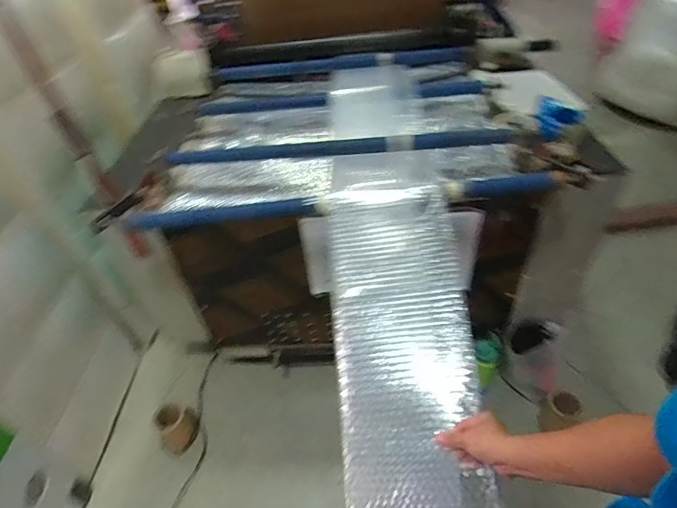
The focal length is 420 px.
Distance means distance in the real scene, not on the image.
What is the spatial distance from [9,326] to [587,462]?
1.32m

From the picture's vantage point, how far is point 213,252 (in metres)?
1.12

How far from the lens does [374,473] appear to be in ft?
2.19

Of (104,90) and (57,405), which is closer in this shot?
(57,405)

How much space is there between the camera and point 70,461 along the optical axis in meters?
1.24

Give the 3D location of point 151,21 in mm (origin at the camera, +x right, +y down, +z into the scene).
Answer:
(-790, -982, 1736)

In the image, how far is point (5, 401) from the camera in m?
1.09

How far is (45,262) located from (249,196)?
0.68 meters

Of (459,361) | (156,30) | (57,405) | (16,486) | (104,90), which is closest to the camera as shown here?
(459,361)

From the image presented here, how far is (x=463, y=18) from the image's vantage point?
60.69 inches

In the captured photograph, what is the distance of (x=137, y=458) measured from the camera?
1333 mm

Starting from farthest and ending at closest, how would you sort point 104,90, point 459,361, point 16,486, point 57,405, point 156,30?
1. point 156,30
2. point 104,90
3. point 57,405
4. point 16,486
5. point 459,361

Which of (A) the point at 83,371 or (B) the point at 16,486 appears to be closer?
(B) the point at 16,486

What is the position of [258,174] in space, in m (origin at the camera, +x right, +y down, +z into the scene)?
(-0.208, -0.208, 1.099)

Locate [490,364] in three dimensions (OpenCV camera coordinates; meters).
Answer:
(0.468, 0.337, 1.329)

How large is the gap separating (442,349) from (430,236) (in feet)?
0.67

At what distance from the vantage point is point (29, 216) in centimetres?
116.1

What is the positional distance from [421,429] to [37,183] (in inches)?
45.89

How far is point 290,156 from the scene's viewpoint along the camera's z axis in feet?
3.50

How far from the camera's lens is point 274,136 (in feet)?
4.20

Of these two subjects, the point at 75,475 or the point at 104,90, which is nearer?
the point at 75,475

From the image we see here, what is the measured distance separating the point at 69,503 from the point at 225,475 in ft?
1.45

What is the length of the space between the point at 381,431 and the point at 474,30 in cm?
154.4
